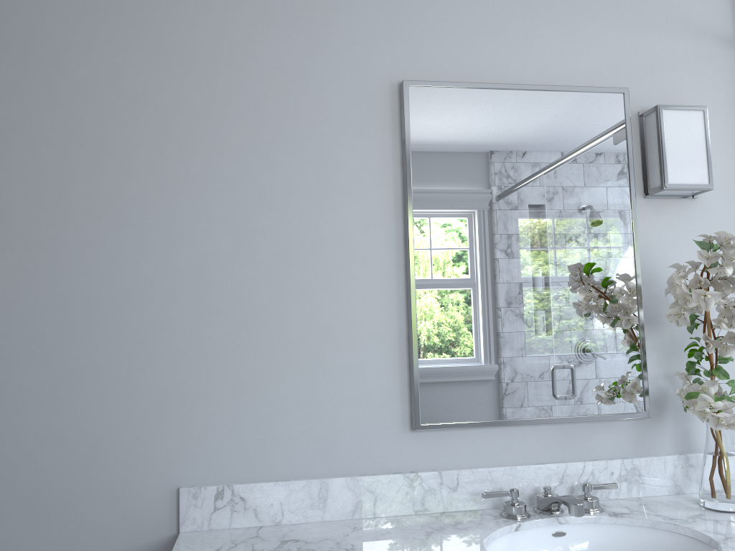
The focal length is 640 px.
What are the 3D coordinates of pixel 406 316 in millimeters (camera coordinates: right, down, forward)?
(109, 113, 1769)

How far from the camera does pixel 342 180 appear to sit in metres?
1.78

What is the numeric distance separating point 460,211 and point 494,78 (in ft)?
1.39

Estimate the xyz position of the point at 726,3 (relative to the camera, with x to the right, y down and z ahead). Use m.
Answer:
(1.14, -0.87, 2.02)

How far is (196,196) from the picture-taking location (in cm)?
171

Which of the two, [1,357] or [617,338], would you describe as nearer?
[1,357]

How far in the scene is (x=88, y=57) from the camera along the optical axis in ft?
5.57

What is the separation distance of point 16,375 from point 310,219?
0.84 meters

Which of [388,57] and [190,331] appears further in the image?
[388,57]

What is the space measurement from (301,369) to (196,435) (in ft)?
1.04

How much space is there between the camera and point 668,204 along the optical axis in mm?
1929

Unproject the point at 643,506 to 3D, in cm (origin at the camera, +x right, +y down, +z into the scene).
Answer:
(75, 62, 172)

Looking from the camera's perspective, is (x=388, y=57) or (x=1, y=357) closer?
(x=1, y=357)

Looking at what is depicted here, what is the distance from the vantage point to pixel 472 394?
1.75 metres

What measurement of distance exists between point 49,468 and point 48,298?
0.43 metres

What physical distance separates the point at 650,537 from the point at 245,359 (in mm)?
1122

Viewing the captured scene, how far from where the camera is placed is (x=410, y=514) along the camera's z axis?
1702mm

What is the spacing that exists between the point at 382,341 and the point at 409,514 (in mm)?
467

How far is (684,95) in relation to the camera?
197 cm

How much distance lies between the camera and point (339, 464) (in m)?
1.70

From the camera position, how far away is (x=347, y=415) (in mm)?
1720
